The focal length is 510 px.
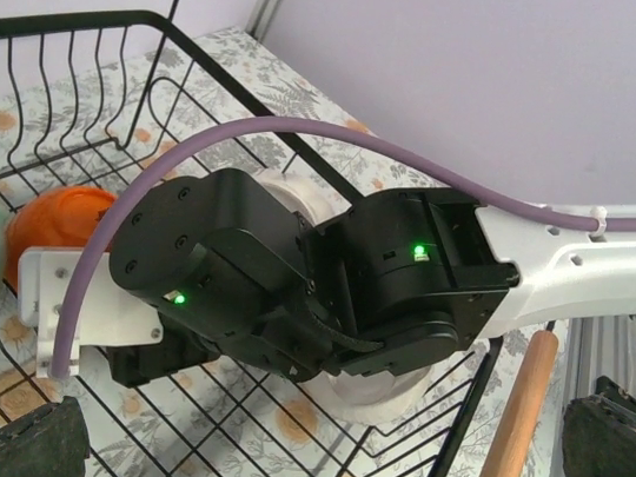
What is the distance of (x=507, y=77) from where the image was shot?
0.77 metres

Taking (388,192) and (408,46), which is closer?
(388,192)

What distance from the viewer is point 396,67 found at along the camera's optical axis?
0.83 meters

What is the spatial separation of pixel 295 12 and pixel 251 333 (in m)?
0.75

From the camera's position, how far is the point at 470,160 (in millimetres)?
852

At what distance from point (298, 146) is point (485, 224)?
23.3 centimetres

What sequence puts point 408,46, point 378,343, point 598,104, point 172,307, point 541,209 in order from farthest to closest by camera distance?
1. point 408,46
2. point 598,104
3. point 541,209
4. point 378,343
5. point 172,307

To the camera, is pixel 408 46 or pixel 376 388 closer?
pixel 376 388

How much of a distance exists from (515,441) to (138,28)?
0.62 metres

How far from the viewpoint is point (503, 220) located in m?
0.26

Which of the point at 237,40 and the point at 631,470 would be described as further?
the point at 237,40

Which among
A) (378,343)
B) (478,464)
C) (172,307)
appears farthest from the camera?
(478,464)

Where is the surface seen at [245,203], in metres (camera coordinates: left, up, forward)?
(0.029, 0.014, 0.207)

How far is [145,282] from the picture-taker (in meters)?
0.20

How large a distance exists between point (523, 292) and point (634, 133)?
0.63 meters

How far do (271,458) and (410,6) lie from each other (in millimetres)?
667

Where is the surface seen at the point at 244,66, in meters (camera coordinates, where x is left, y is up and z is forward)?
(0.113, 0.262, 0.779)

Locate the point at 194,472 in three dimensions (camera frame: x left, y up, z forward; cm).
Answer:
(9.4, -17.8, 38.3)

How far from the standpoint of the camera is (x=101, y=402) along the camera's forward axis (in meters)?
0.38

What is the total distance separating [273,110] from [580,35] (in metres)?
0.44

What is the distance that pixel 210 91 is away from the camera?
699 millimetres

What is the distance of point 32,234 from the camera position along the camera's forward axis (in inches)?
13.01

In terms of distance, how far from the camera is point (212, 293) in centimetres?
21.0
